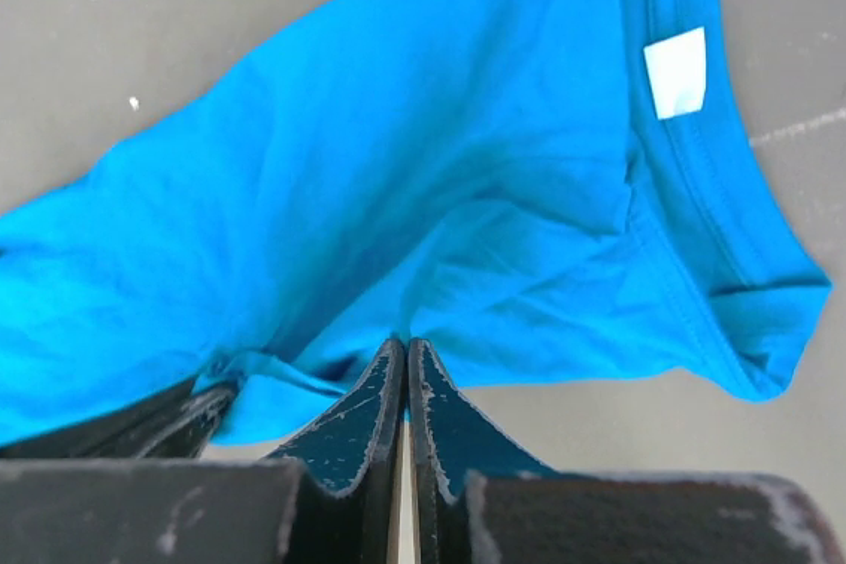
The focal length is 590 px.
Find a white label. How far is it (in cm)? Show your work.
Position in the image: (676, 58)
Edges: (673, 37), (688, 112)
Apparent size = √((688 − 673)² + (112 − 37)²) = 76 px
Physical size ≈ 2.6 cm
Distance from the camera = focal length × physical size / apparent size = 590 × 2.6 / 76 = 20.2 cm
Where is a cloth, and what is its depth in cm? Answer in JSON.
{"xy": [440, 161], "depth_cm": 22.4}
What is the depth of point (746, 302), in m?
0.210
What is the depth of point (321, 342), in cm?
25.1
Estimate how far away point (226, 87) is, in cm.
25.1
